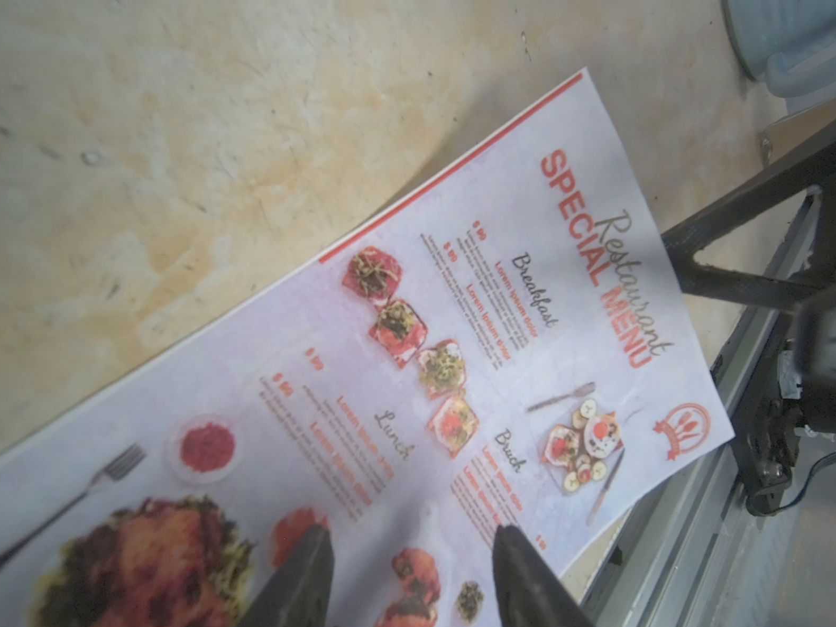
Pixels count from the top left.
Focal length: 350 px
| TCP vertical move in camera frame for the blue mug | Up |
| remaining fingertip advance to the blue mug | 0.272 m |
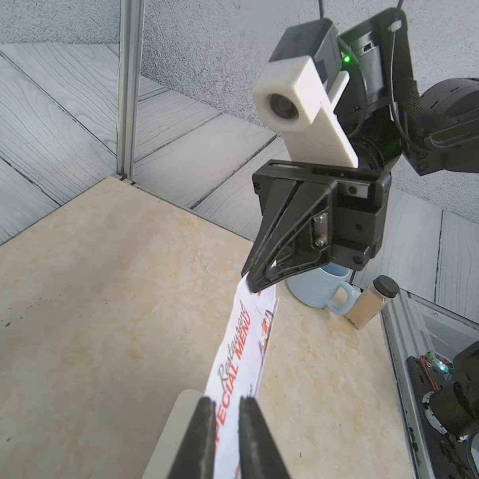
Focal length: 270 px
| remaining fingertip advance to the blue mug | 0.360 m |
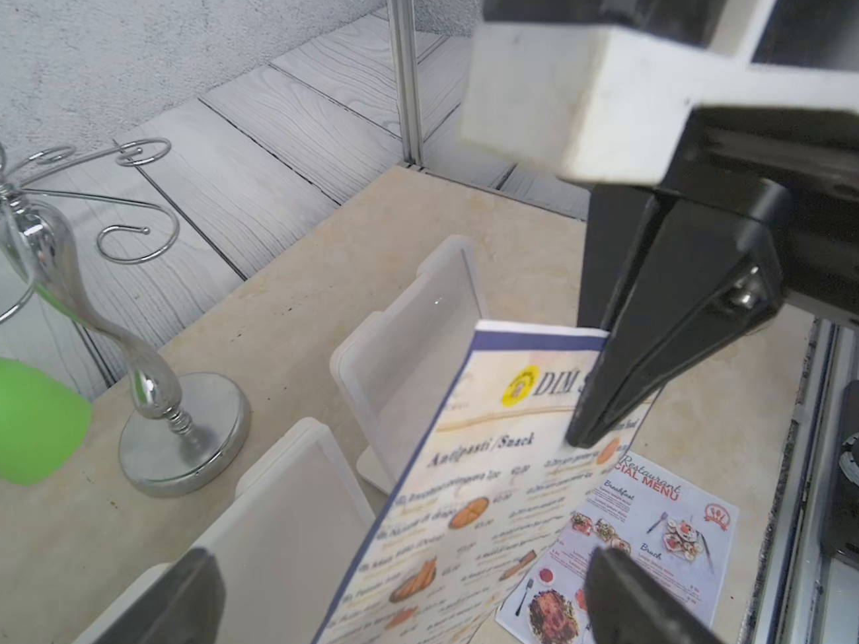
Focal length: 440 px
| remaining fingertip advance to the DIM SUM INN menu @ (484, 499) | 0.040 m |
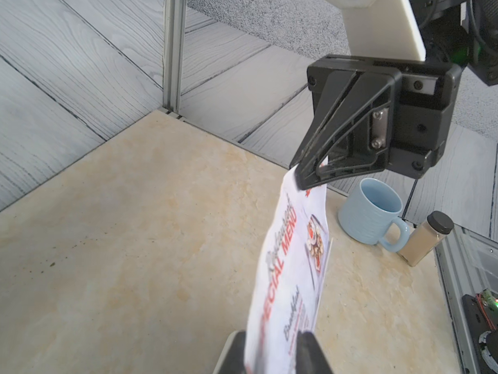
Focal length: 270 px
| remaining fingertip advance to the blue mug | 0.357 m |
